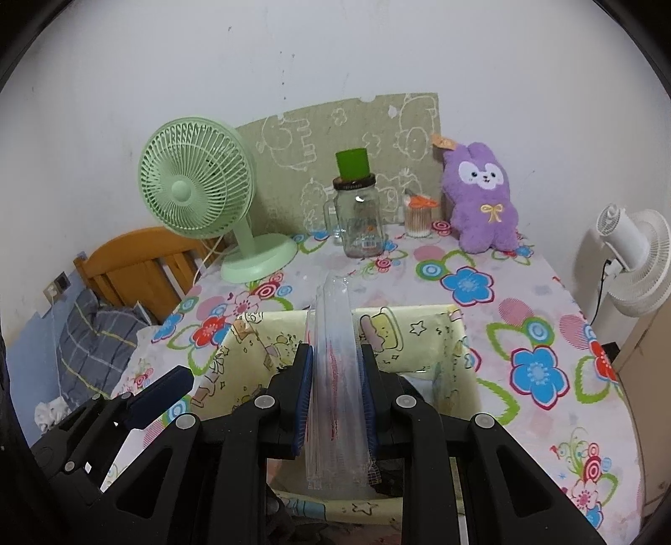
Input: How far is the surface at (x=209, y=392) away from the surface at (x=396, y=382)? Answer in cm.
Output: 15.1
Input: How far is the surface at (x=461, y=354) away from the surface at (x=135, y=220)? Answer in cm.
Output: 90.2
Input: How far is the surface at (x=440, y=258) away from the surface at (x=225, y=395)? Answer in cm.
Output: 37.6
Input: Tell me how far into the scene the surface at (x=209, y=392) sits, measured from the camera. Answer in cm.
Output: 17.2
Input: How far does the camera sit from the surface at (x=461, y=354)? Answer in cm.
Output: 15.5
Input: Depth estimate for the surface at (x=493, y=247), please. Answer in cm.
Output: 39.5
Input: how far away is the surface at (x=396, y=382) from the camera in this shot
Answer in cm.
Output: 9.3
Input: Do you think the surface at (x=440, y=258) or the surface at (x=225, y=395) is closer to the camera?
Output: surface at (x=225, y=395)
